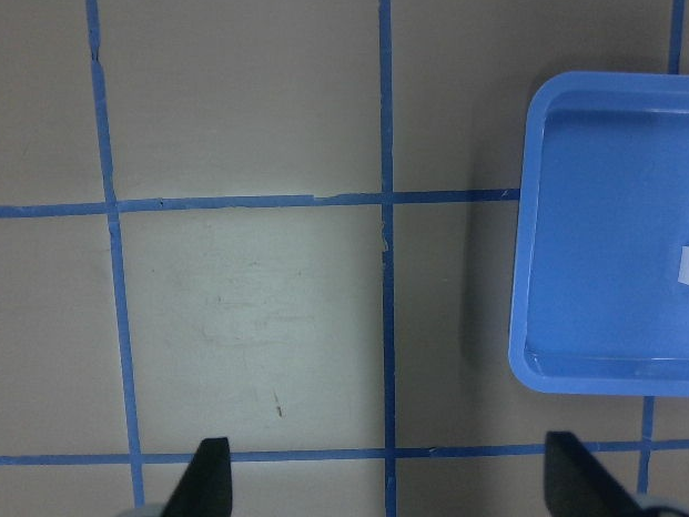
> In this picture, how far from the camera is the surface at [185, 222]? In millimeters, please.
Roughly 450 millimetres
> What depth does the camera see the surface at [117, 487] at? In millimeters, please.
Roughly 490 millimetres
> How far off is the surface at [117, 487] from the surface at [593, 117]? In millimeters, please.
Roughly 547 millimetres
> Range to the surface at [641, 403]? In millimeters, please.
Roughly 475 millimetres
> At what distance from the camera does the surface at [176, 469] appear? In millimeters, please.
Roughly 487 millimetres
